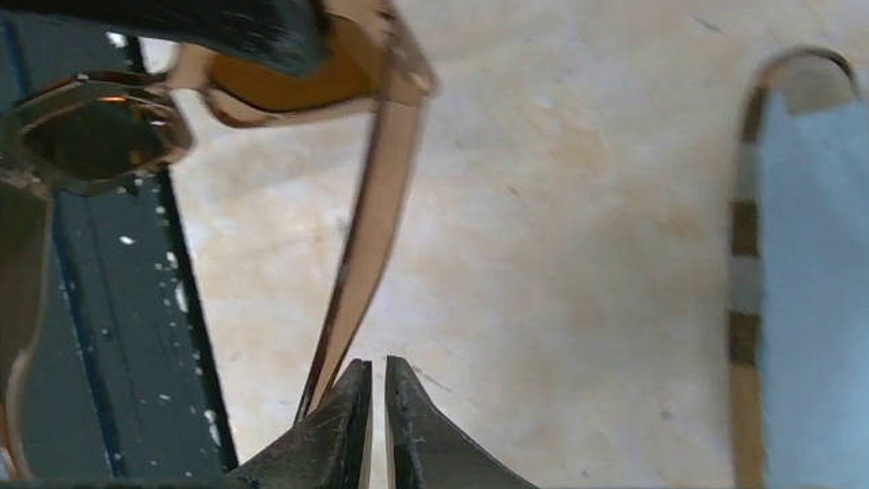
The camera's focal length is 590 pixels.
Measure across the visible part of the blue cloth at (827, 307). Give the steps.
Real size ≈ 12.8 cm
Edges: (826, 110), (829, 486)
Size in pixels = √((829 - 826)² + (486 - 110)²) = 376 px
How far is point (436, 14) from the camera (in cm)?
23.3
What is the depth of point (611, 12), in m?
0.217
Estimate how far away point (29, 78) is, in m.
0.284
